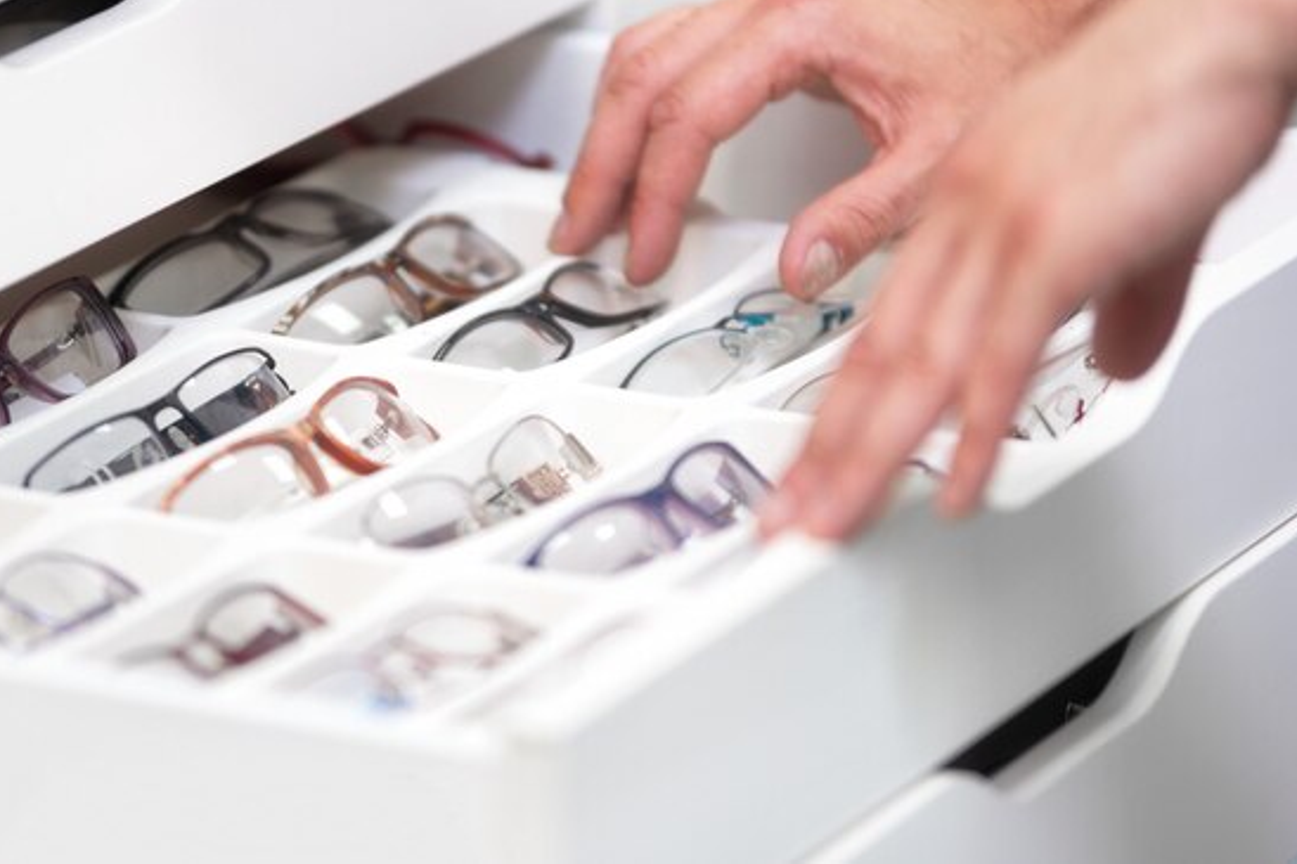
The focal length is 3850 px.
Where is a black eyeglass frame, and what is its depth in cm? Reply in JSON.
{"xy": [249, 221], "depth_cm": 164.9}
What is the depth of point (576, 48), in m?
1.73
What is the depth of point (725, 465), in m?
1.37
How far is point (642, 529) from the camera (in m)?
1.33
